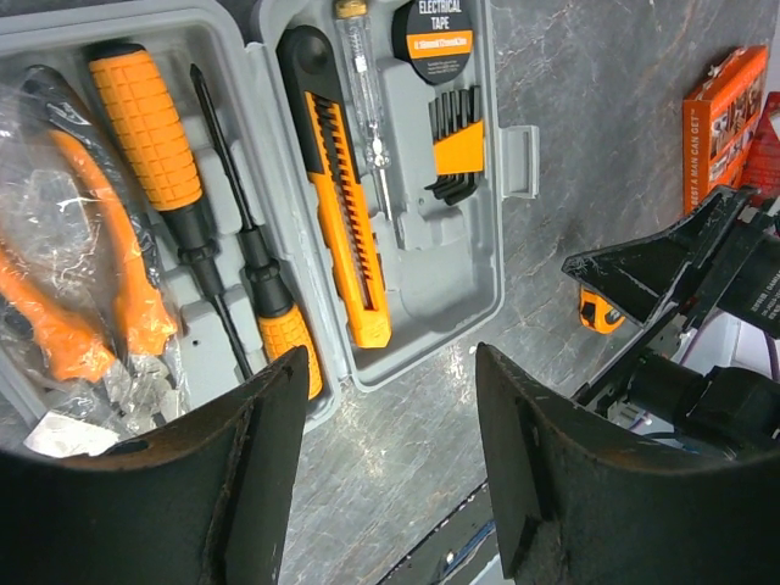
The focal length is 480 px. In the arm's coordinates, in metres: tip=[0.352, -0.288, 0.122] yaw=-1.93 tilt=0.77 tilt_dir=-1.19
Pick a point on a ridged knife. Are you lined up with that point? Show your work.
Ridged knife: pixel (341, 207)
Spot straight below the gripper: (276, 279)
Error right in the image ≈ 0.038 m
Error up in the image ≈ 0.027 m
Image right, in the arm's axes = (cos(yaw), sin(yaw)) = (cos(-1.93), sin(-1.93)) = (-0.352, -0.936)
Image up, in the arm's axes = (-sin(yaw), cos(yaw)) = (0.936, -0.352)
Move = error right * image right + error up * image up = 0.038 * (-0.352, -0.936) + 0.027 * (0.936, -0.352) = (0.012, -0.045) m
Target = tip + move = (0.352, -0.288) + (0.012, -0.045) = (0.364, -0.333) m
Distance to move = sqrt(0.012^2 + (-0.045)^2) = 0.047 m
Lined up (within 0.02 m)? 0.047 >= 0.02, so no
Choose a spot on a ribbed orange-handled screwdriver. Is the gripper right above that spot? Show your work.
Ribbed orange-handled screwdriver: pixel (146, 134)
Spot straight below the gripper: (276, 279)
Error right in the image ≈ -0.044 m
Error up in the image ≈ 0.065 m
Image right, in the arm's axes = (cos(yaw), sin(yaw)) = (cos(-1.93), sin(-1.93)) = (-0.352, -0.936)
Image up, in the arm's axes = (-sin(yaw), cos(yaw)) = (0.936, -0.352)
Move = error right * image right + error up * image up = -0.044 * (-0.352, -0.936) + 0.065 * (0.936, -0.352) = (0.076, 0.018) m
Target = tip + move = (0.352, -0.288) + (0.076, 0.018) = (0.428, -0.270) m
Distance to move = sqrt(0.076^2 + 0.018^2) = 0.078 m
Lined up (within 0.02 m)? 0.078 >= 0.02, so no
